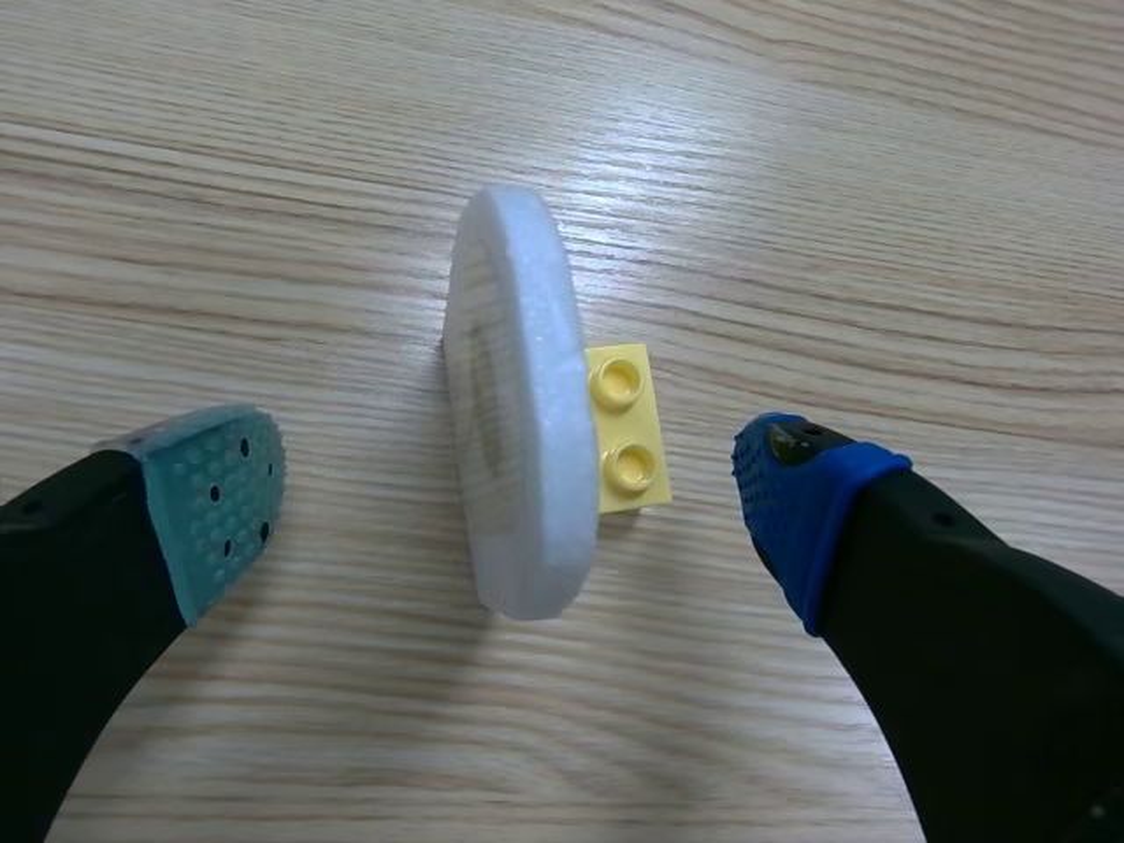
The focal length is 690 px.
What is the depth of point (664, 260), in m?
0.171
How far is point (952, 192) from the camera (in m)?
0.194
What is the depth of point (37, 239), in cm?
14.2
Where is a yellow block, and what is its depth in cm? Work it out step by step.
Pixel: (629, 443)
Edge pixels: (622, 347), (635, 508)
Size in pixels = sqrt((635 - 622)^2 + (508 - 347)^2) = 162 px
Physical size: about 3.3 cm
Distance = focal length * physical size / size in pixels = 690 * 3.3 / 162 = 14.1 cm
